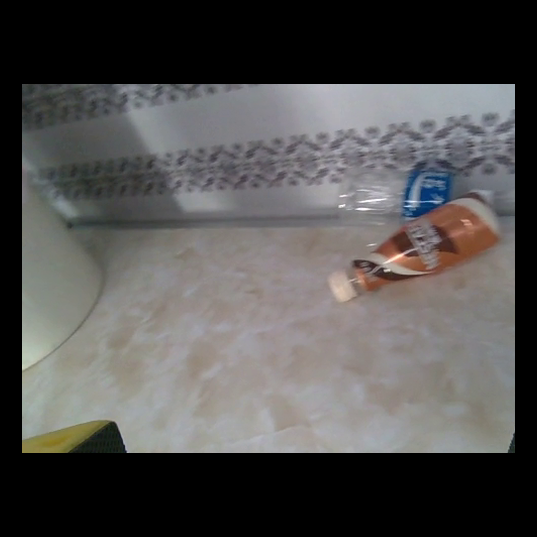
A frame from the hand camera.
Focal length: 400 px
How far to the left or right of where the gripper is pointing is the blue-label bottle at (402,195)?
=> About 96mm right, I think.
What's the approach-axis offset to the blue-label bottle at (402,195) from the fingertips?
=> Close to 371mm.
